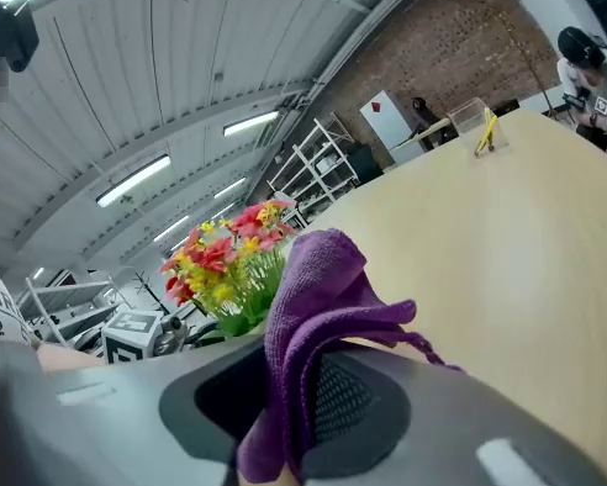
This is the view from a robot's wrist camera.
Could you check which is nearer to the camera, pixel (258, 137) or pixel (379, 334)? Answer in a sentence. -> Pixel (379, 334) sits closer.
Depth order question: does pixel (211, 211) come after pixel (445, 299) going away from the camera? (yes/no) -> yes
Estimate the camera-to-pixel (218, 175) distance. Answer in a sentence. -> I'd estimate 4.62m.
